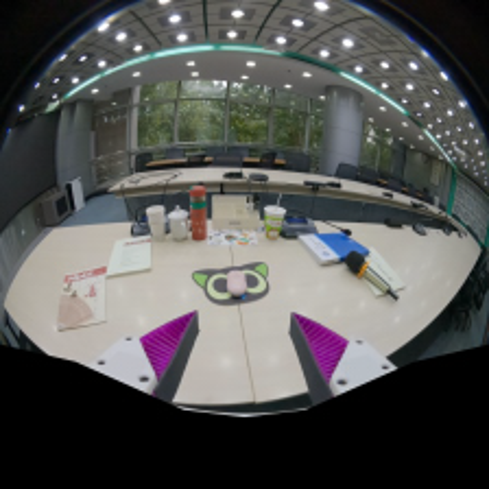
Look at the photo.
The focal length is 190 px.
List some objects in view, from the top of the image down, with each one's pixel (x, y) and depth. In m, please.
red thermos bottle: [197, 193], 0.690 m
beige box: [228, 212], 0.899 m
white lidded mug: [156, 215], 0.697 m
white paper cup: [273, 215], 0.752 m
white lidded mug: [177, 219], 0.718 m
sticker sheet: [232, 236], 0.829 m
blue folder: [339, 245], 0.766 m
white booklet: [129, 254], 0.647 m
white booklet: [374, 258], 0.714 m
black microphone: [356, 263], 0.612 m
cat face mouse pad: [210, 280], 0.582 m
pink computer mouse: [236, 282], 0.531 m

